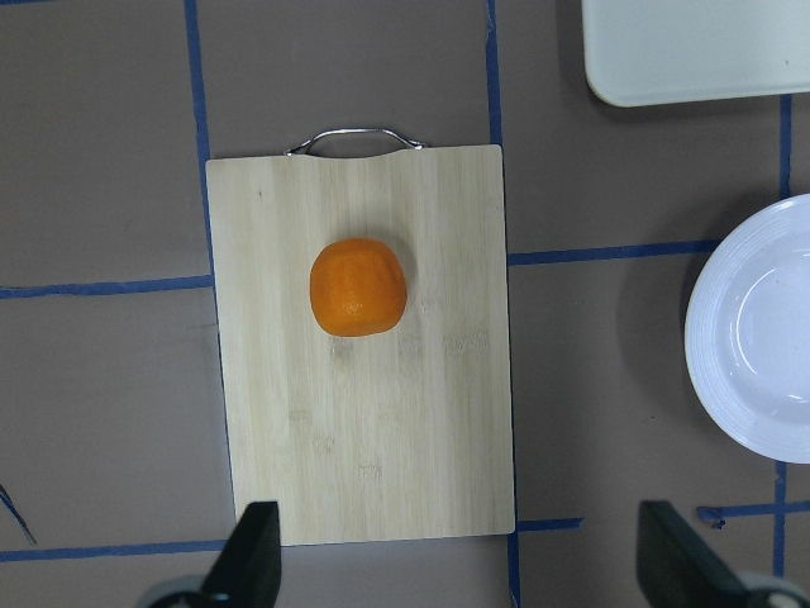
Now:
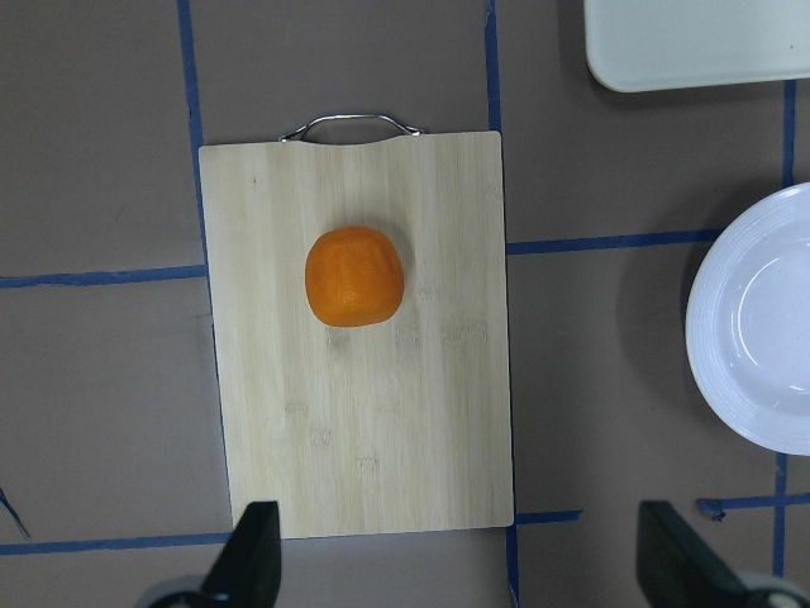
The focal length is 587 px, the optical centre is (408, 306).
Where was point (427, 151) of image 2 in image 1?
[429, 164]
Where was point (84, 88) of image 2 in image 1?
[94, 102]
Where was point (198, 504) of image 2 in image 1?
[203, 511]
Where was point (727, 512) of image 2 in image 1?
[727, 520]
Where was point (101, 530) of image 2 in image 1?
[108, 536]
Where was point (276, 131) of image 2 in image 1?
[281, 144]
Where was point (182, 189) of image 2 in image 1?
[189, 201]
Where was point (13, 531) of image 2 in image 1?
[20, 537]
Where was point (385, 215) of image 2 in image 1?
[388, 227]
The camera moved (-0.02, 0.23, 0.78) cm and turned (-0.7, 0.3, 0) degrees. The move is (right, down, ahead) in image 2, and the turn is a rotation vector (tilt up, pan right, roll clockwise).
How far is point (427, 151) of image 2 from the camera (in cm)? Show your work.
In image 1: (429, 164)
Lens distortion: small
Without the rotation = (429, 164) rotated by (0.7, -0.3, 0) degrees = (426, 156)
Shift in y = 156 − 151 = 5 px, too small to triangulate
Depth ≈ 46.3 cm
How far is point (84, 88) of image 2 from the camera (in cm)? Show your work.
In image 1: (94, 102)
Lens distortion: small
Without the rotation = (94, 102) rotated by (0.7, -0.3, 0) degrees = (89, 93)
Shift in x = 89 − 84 = 5 px, too small to triangulate
Depth ≈ 46.7 cm
